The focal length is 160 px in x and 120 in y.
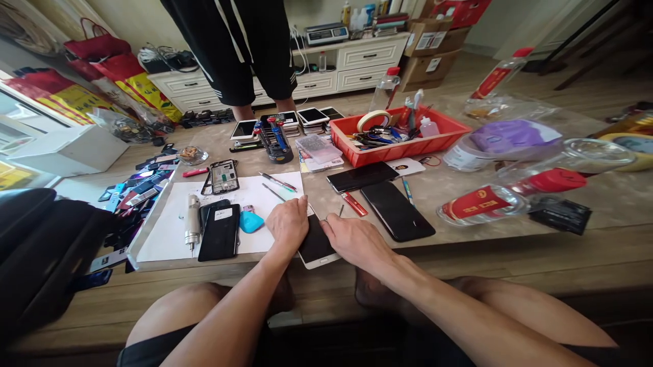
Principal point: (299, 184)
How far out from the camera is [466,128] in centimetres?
38.4

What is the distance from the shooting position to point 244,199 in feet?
1.35

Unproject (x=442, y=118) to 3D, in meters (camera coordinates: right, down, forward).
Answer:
(0.374, -0.228, 0.415)

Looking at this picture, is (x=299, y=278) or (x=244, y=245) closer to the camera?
(x=244, y=245)

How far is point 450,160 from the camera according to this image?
39.9 centimetres

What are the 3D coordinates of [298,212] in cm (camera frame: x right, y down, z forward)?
(-0.3, 7.3, 30.5)

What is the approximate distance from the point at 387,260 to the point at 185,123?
1.99 meters

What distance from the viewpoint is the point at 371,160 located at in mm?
415

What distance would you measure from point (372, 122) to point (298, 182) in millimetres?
355

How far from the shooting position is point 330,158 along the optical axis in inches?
17.62

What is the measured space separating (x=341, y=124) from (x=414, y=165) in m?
0.26

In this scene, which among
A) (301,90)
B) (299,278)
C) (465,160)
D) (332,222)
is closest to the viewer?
(332,222)

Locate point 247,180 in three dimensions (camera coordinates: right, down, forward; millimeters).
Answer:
(-150, -11, 453)

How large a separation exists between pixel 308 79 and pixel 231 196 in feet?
5.12

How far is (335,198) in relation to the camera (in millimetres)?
381

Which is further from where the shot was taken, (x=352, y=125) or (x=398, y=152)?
(x=352, y=125)

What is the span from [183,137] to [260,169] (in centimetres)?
147.9

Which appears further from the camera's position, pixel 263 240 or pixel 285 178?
pixel 285 178

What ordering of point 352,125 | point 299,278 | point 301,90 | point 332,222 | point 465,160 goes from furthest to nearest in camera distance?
point 301,90
point 299,278
point 352,125
point 465,160
point 332,222

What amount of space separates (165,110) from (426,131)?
198.5cm

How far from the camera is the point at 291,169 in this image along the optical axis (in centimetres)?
46.6

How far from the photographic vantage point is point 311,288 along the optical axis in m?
0.62

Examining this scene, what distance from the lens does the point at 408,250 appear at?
0.79m
